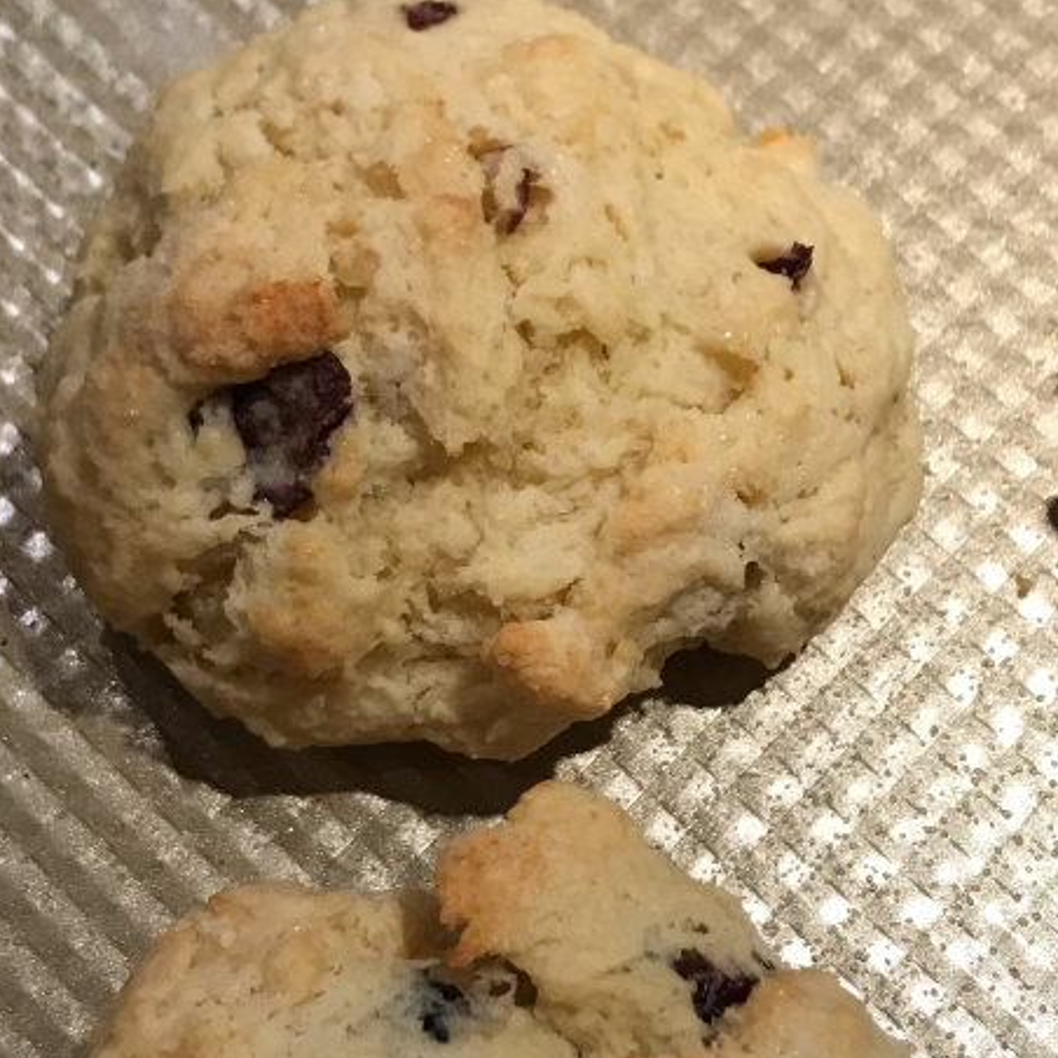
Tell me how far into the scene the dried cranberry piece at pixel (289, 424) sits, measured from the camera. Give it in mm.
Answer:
Around 201 mm
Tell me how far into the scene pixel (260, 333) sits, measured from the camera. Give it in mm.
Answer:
Around 197 mm
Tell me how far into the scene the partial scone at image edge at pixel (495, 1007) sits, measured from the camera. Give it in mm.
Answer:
Around 188 mm
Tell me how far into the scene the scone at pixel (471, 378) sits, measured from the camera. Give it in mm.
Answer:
Around 198 mm
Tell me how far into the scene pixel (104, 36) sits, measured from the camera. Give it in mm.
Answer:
Around 248 mm
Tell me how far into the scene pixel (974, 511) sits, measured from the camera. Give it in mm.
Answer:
Around 227 mm
